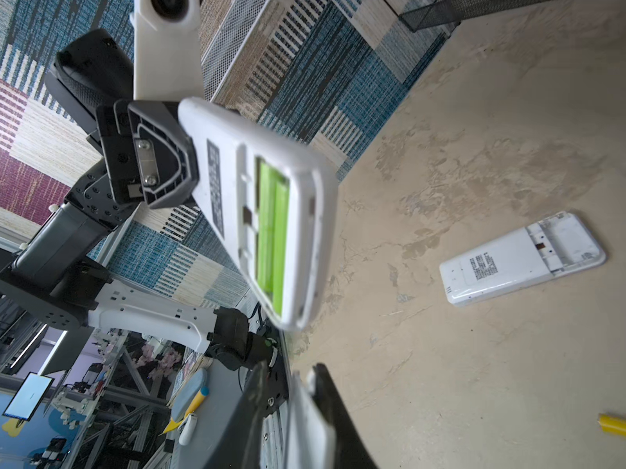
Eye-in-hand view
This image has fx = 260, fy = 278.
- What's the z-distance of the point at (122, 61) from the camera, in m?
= 0.213
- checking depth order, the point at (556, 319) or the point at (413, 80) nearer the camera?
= point at (556, 319)
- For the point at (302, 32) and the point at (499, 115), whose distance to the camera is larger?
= point at (302, 32)
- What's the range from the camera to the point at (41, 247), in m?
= 0.309
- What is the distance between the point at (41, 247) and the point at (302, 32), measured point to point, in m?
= 0.613
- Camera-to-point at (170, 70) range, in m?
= 0.178
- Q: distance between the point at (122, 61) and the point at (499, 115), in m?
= 0.466
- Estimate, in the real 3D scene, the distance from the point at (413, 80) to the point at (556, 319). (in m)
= 0.628
